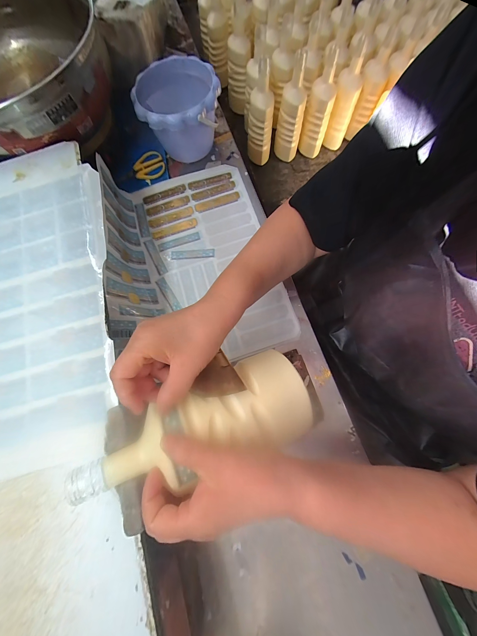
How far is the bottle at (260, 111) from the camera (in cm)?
70.1
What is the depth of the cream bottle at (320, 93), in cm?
72.3
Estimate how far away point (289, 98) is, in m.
0.69
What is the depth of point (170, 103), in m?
0.41
